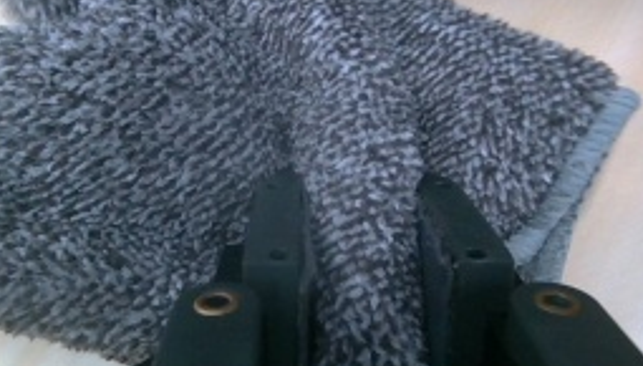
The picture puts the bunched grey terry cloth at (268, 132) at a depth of 3.5 inches.
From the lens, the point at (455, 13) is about 3.9 inches away.
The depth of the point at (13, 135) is 3.0 inches.
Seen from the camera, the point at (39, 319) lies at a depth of 2.9 inches.
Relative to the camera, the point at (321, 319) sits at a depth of 2.9 inches.
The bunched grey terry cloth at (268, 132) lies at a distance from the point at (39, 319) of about 1.7 inches.
